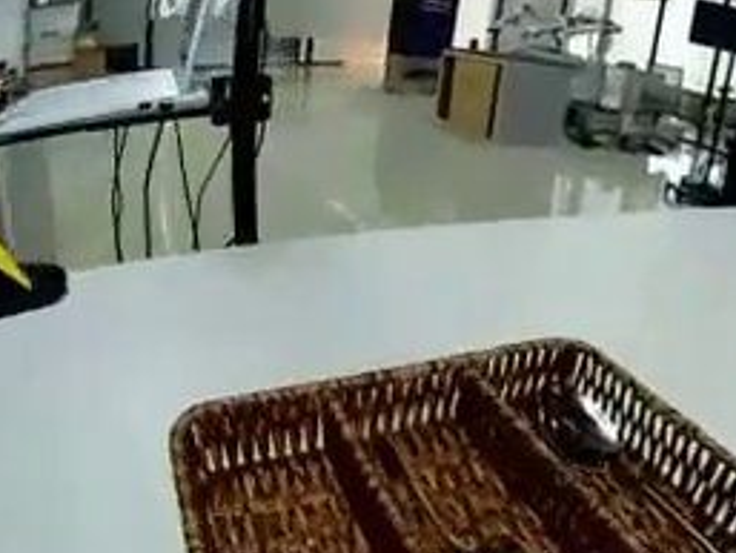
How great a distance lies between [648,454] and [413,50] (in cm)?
612.0

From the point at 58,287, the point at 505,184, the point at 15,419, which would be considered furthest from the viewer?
the point at 505,184

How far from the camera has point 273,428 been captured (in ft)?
1.044

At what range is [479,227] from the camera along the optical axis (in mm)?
696

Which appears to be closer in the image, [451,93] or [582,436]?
[582,436]

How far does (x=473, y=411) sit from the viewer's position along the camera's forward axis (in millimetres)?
333

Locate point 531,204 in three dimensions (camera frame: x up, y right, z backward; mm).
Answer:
(420, 927, -3374)

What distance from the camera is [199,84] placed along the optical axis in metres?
0.624

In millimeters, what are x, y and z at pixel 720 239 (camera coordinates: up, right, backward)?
(58, 476, -726)

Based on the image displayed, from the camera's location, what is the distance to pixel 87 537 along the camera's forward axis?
0.275 m

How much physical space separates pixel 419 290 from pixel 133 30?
5794mm

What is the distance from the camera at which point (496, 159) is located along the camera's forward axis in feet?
13.916

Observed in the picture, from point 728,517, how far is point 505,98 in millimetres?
4566

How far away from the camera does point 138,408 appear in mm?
380

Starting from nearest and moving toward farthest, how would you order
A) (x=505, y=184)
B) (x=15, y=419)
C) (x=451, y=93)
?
1. (x=15, y=419)
2. (x=505, y=184)
3. (x=451, y=93)

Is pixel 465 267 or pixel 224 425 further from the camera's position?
pixel 465 267

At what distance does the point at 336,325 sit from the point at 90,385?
20.1 cm

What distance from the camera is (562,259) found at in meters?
0.622

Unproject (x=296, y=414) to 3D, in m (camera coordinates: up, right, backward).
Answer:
(-0.072, -0.040, -0.320)

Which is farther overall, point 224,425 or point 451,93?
point 451,93

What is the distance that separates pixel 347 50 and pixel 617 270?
6.025m

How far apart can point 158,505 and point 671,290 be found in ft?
1.671

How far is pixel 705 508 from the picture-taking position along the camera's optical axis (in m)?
0.267
